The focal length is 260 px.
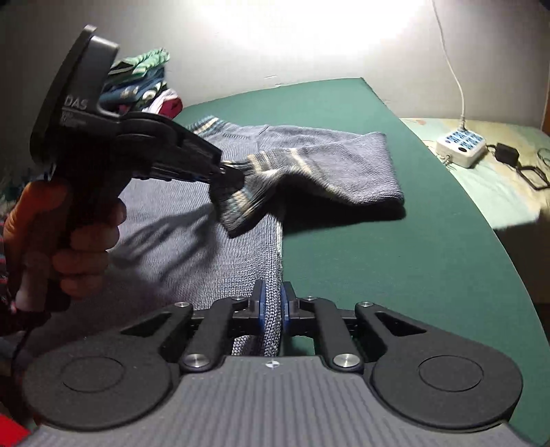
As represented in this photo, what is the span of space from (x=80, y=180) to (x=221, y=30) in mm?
641

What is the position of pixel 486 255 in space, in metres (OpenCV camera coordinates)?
(0.177, 0.024, 0.158)

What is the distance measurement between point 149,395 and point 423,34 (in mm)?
868

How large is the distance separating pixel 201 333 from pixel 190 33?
748 mm

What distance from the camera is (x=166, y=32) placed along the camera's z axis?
1.679 feet

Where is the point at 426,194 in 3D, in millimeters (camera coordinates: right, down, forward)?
(152, -31, 223)

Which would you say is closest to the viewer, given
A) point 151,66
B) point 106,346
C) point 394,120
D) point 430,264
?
point 106,346

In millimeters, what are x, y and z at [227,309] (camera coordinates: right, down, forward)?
(-17, 31, 90)

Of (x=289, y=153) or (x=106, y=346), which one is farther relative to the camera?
(x=289, y=153)

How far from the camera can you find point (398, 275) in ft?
0.55

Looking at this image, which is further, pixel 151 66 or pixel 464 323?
pixel 151 66

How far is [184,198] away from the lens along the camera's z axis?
269mm

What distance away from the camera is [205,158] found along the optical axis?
17.5 cm

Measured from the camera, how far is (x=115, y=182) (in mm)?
138

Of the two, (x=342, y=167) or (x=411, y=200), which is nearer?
(x=411, y=200)

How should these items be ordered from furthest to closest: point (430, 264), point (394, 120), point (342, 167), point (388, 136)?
point (394, 120), point (388, 136), point (342, 167), point (430, 264)

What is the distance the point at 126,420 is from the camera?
32 millimetres

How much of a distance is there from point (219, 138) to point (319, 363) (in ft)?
1.25

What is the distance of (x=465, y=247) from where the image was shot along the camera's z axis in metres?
0.17

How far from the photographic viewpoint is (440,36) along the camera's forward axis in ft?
1.55

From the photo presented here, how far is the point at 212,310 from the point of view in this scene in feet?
0.29

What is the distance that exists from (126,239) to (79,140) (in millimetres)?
152

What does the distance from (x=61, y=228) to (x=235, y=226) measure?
140mm
